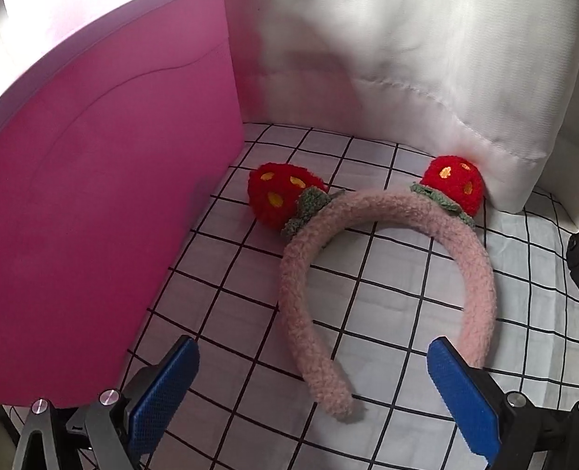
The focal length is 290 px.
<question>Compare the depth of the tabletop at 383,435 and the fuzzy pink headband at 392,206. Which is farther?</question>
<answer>I'd go with the fuzzy pink headband.</answer>
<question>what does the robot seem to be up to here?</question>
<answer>reaching for a fuzzy headband</answer>
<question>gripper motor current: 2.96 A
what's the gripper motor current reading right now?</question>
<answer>the gripper motor current is 2.96 A.</answer>
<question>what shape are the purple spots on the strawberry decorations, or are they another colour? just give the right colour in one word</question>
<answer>yellow</answer>
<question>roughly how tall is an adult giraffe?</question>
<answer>about 5 metres</answer>
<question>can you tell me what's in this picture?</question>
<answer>a gripper is over a white surface with a black grid pattern, where a fuzzy headband with two strawberry-like decorations lies near a big pink object and some white fabric.</answer>
